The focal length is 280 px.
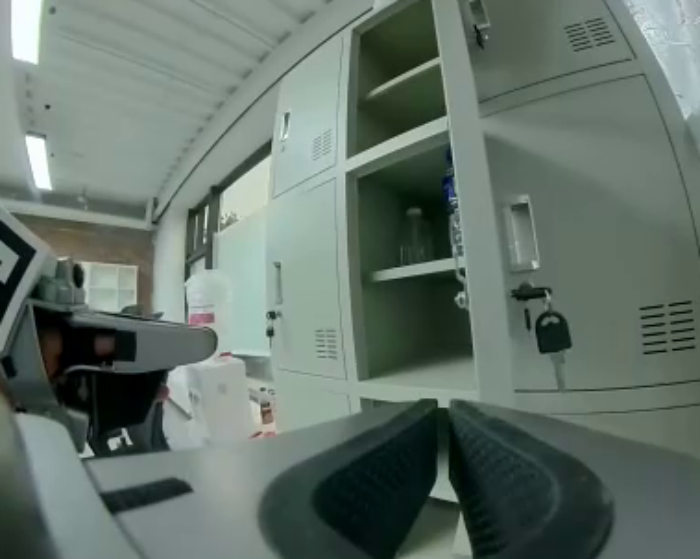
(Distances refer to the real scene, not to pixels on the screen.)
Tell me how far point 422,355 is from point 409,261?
0.25 meters

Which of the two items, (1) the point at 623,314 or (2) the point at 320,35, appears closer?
(1) the point at 623,314

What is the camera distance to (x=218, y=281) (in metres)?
1.72

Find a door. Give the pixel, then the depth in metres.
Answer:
(462, 159), 0.150 metres

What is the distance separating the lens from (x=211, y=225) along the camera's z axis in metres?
3.42

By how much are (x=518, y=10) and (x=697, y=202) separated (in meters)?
0.44

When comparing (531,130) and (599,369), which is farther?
(531,130)

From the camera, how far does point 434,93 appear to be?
0.56 meters

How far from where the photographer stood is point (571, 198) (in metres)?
0.27

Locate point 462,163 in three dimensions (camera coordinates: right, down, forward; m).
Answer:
(0.065, -0.071, 0.150)

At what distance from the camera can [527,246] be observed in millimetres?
313

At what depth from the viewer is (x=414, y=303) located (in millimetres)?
702

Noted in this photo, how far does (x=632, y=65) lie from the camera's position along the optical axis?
7.43 inches

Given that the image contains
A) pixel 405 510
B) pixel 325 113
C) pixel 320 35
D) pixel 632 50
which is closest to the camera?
pixel 405 510

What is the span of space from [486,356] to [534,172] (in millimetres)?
307

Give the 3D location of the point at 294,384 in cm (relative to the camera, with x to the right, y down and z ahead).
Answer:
(-14.0, 25.1, 68.5)

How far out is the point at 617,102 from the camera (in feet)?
0.70

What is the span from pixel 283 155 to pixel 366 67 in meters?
0.33
